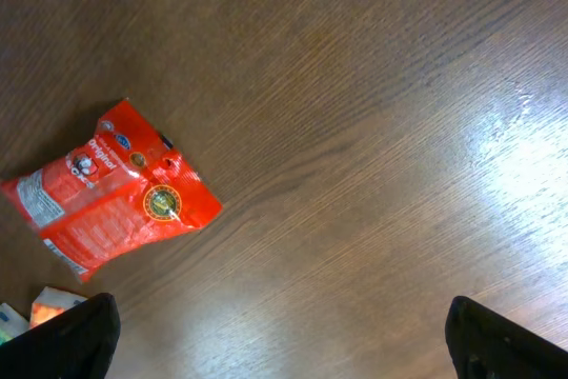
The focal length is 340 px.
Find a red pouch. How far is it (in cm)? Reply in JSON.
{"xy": [119, 196], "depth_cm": 25.4}
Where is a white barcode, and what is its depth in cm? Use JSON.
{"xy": [77, 267], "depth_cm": 29.2}
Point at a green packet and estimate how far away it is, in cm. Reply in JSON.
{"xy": [2, 325], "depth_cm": 34.8}
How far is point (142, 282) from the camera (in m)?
0.33
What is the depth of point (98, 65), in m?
0.25
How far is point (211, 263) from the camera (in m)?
0.32
